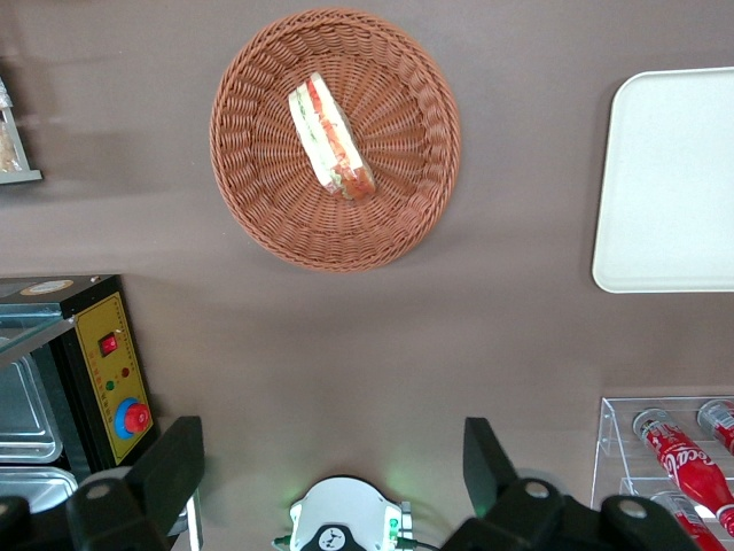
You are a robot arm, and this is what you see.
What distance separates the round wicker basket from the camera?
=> 0.535 meters
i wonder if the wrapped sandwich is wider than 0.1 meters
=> no
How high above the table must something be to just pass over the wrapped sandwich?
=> 0.066 meters
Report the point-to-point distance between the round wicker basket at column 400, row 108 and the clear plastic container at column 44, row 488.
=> 0.736 meters
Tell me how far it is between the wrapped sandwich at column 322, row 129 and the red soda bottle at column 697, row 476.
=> 0.599 meters
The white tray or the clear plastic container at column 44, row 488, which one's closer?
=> the white tray
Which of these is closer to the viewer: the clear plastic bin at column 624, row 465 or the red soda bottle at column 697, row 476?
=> the red soda bottle
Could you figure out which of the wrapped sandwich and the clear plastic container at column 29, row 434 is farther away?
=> the clear plastic container
